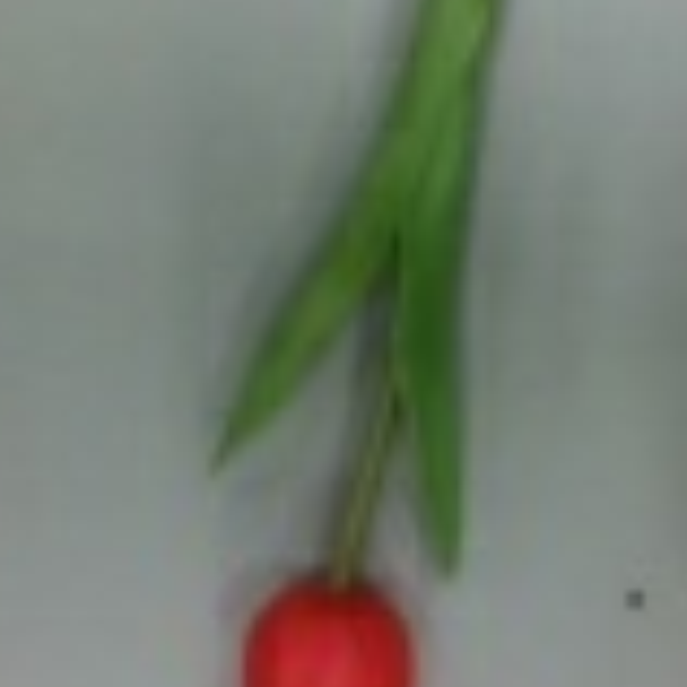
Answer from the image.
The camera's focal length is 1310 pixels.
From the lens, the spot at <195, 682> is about 11 inches away.
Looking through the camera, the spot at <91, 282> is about 10 inches away.
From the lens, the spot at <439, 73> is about 9 inches away.
